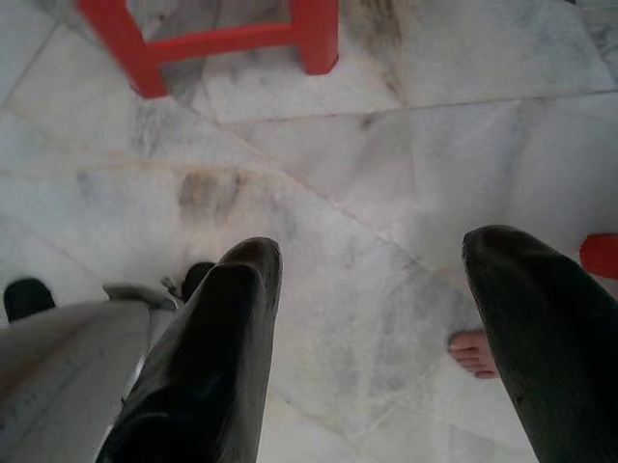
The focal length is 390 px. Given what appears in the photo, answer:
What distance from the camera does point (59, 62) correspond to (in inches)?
25.03

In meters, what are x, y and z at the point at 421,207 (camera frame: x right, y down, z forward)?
(0.189, -0.034, 0.655)

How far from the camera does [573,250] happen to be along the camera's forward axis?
0.671m

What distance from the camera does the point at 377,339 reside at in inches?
25.74

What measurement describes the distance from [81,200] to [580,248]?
846 millimetres

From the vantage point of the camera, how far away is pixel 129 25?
45.9cm

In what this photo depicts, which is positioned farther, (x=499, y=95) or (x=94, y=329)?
(x=499, y=95)

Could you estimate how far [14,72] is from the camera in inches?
24.99

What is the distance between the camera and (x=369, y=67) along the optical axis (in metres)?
0.653

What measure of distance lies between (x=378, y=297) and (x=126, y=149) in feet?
1.575

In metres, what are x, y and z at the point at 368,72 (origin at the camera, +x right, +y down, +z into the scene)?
(0.100, -0.260, 0.653)

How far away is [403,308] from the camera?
2.148 ft

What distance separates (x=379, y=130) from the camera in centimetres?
65.3

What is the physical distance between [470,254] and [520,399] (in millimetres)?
33

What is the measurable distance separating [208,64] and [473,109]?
45.1cm

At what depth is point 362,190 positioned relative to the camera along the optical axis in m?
0.651

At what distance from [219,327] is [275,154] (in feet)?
1.977

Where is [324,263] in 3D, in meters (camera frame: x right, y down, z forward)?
(0.027, 0.059, 0.649)

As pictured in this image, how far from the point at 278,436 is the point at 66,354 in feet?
1.866

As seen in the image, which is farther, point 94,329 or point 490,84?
point 490,84
